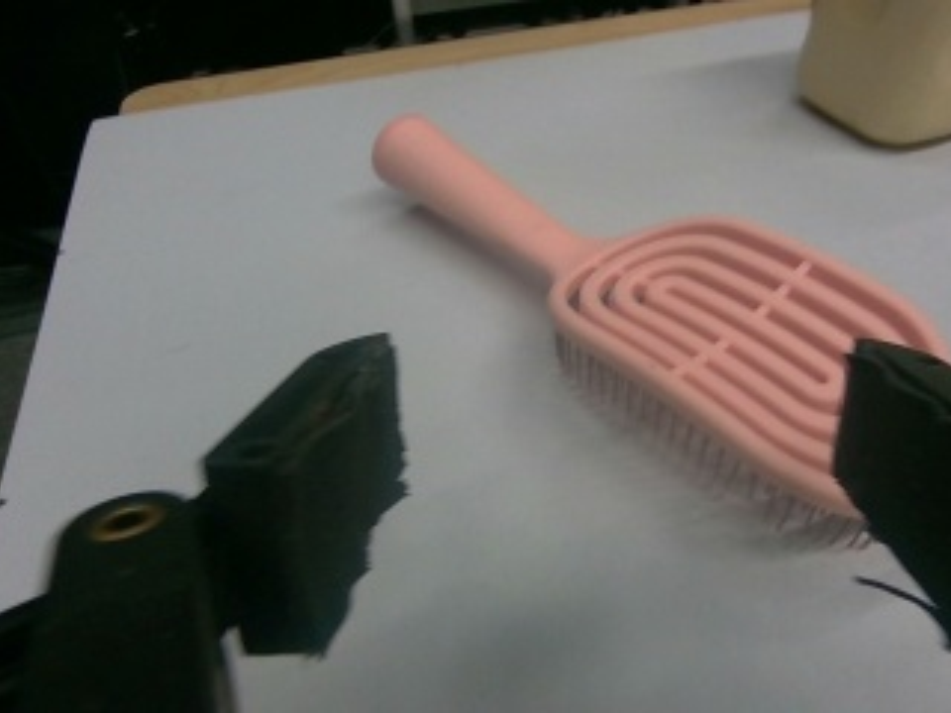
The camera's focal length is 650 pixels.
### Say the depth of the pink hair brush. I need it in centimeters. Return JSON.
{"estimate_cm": 17}

